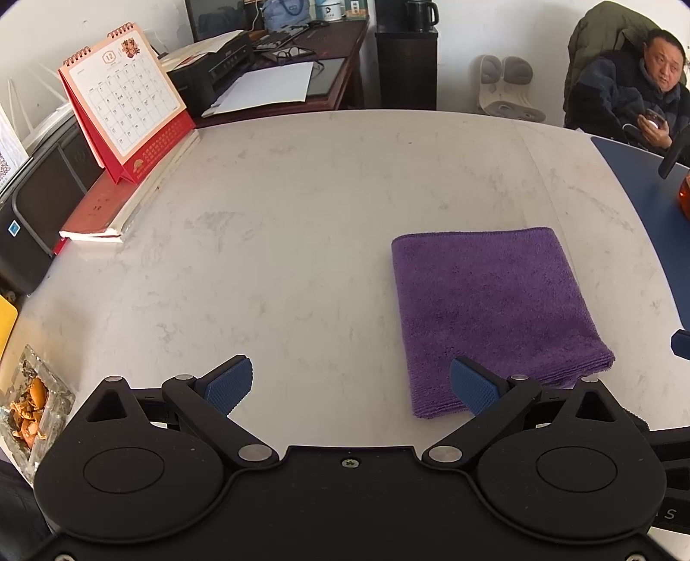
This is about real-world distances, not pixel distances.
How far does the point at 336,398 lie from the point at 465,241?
0.594 ft

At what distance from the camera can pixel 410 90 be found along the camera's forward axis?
148.8cm

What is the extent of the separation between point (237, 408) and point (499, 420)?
23.1 centimetres

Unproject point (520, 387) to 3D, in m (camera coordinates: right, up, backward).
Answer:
(0.051, -0.031, -0.082)

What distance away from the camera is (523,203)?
339 mm

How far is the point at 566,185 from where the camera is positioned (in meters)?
0.351

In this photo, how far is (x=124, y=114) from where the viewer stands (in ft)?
1.167

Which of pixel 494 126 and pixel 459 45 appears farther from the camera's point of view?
pixel 459 45

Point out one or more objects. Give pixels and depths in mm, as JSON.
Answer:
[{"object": "red book", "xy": [107, 203], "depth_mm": 403}]

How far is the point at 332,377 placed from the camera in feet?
0.828

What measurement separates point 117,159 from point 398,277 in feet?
1.464

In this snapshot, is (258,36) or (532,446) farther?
(258,36)

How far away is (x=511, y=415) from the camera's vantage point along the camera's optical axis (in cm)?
6.9

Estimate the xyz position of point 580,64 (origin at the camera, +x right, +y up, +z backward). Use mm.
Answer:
(921, 863, -809)

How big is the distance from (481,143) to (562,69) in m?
1.828

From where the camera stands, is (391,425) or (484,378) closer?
(484,378)

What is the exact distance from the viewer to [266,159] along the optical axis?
44.4cm

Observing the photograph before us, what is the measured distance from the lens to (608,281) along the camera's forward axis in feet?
0.868
